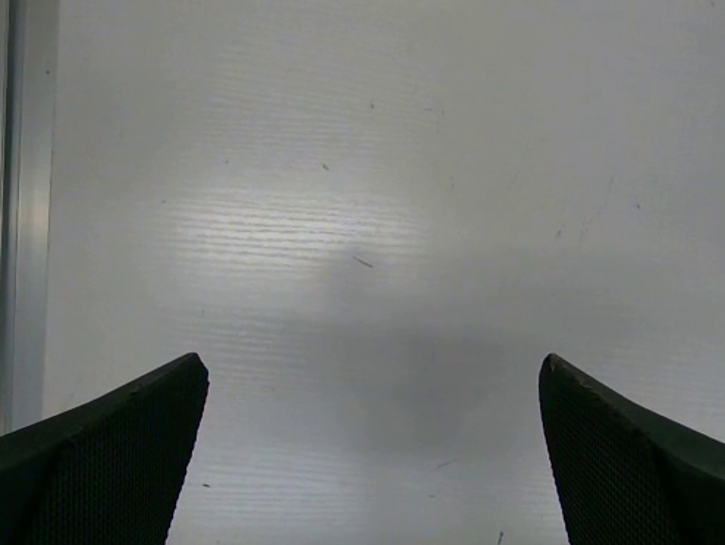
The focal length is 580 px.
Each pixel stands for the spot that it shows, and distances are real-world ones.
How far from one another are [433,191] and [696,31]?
0.599 ft

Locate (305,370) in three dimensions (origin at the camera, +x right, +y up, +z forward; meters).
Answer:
(-0.032, -0.057, 0.331)

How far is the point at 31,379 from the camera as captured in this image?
330 mm

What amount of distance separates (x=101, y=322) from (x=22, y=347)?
48mm

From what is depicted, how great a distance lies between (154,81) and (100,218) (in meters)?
0.081

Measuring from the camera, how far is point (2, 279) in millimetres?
336

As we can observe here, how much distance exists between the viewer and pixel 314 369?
1.086ft

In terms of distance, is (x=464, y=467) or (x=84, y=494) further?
(x=464, y=467)

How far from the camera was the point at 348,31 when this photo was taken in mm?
329

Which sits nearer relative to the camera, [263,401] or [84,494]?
[84,494]

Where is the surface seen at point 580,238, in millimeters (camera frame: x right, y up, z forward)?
(128, 20, 333)

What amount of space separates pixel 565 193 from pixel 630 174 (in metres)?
0.041

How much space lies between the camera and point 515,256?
33.2 centimetres

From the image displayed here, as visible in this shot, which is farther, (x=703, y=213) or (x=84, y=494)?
(x=703, y=213)

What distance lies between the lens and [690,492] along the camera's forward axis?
0.069m

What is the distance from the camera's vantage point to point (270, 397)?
33.1cm

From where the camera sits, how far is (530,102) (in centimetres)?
33.1

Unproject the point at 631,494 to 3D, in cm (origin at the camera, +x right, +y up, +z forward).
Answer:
(4.2, -3.5, 8.6)

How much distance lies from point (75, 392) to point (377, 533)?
191 millimetres

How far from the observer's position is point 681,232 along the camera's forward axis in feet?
1.096
